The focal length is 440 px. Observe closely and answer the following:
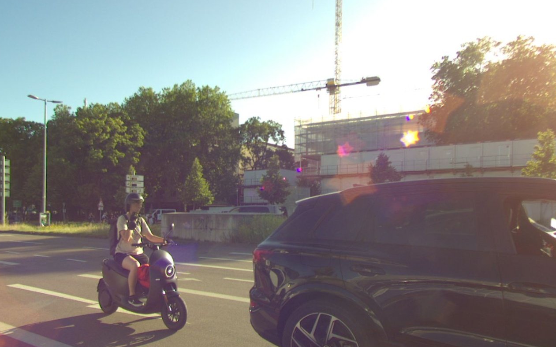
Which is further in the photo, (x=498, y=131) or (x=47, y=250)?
(x=498, y=131)

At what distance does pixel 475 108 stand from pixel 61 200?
5663 cm

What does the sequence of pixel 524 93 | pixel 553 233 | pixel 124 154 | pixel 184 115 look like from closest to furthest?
pixel 553 233 < pixel 524 93 < pixel 124 154 < pixel 184 115

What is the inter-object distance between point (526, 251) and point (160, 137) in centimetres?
7722

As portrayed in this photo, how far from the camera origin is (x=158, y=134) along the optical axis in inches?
3010

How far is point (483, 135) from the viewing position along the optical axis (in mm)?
53116

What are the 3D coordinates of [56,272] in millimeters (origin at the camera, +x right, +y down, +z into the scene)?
(-5275, 2290, 9757)

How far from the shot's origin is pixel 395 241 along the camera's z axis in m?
3.29

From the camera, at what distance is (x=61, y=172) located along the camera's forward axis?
57.0 meters

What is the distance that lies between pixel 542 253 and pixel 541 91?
54.9 m

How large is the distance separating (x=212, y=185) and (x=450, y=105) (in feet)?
132

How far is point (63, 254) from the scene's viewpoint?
13793mm

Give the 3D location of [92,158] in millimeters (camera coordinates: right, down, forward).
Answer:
(-24991, -2000, 56760)

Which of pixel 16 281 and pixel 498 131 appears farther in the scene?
pixel 498 131

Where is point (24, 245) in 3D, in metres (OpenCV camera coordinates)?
(-10.85, 2.96, 17.43)

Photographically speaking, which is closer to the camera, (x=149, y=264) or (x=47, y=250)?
(x=149, y=264)

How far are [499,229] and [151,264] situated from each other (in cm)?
412

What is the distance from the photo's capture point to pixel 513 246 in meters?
2.93

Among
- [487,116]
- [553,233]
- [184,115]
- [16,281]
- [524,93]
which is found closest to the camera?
[553,233]

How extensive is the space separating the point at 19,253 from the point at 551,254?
607 inches

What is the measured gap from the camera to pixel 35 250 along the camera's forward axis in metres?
15.0

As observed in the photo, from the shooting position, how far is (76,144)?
5782cm

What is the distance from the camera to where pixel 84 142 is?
59.9 m
